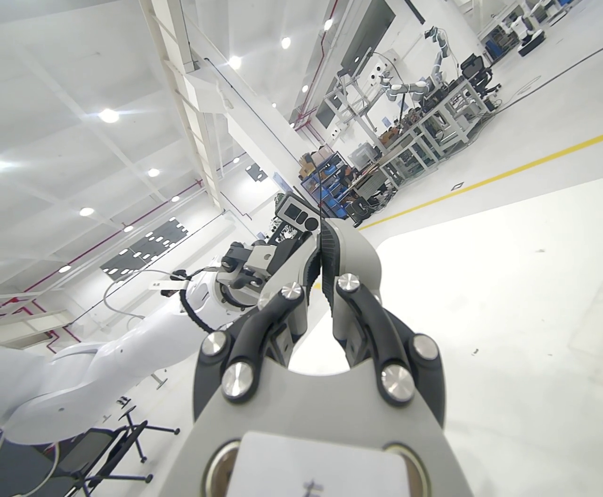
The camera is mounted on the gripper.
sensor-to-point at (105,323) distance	5.6 m.
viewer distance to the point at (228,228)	7.1 m.
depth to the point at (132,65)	3.9 m.
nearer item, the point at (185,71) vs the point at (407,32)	The point at (185,71).
